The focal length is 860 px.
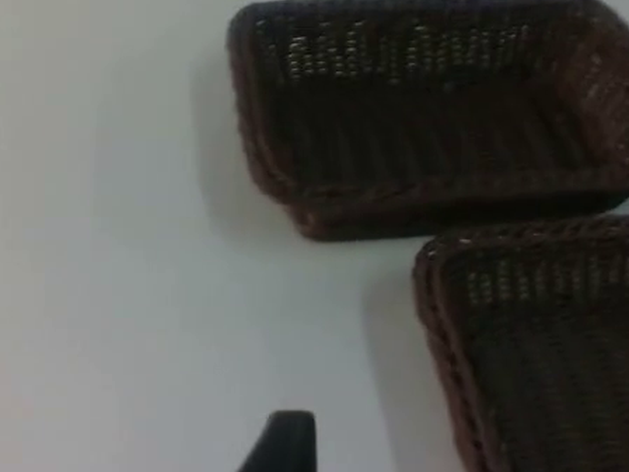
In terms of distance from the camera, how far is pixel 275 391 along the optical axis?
0.487 meters

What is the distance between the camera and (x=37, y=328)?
19.72 inches

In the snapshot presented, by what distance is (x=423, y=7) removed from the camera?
2.030 ft

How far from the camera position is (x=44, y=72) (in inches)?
25.26

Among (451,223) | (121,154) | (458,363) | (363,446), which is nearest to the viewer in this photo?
(458,363)

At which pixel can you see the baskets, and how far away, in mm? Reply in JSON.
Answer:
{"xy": [434, 119], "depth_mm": 622}

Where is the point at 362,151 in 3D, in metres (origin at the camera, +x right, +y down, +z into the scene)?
(0.033, -0.058, 0.593)

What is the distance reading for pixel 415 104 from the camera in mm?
632

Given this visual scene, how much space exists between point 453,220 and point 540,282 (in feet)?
0.224

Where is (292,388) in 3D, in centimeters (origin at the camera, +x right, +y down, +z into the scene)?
(-1.3, 8.7, 48.9)

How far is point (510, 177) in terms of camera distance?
0.517 metres

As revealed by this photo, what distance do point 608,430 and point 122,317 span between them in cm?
28.4

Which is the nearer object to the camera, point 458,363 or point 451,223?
point 458,363

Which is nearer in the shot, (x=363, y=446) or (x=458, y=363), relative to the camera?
(x=458, y=363)

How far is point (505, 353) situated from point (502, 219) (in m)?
0.097

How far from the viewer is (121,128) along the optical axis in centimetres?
61.2

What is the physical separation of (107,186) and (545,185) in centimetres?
28.3

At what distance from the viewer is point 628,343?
51.4cm
